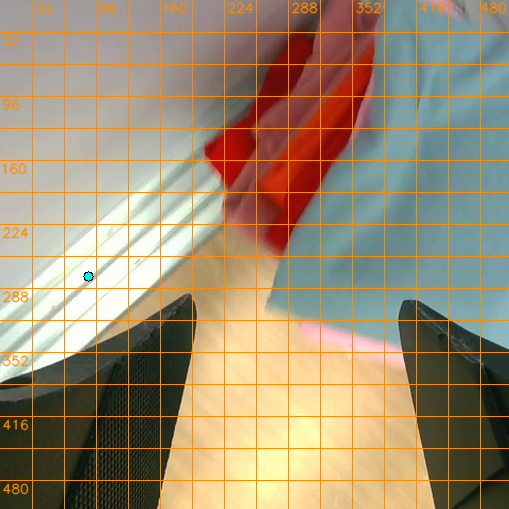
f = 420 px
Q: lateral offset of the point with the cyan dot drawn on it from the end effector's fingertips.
left 0.192 m
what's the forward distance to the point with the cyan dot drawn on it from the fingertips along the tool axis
around 0.141 m
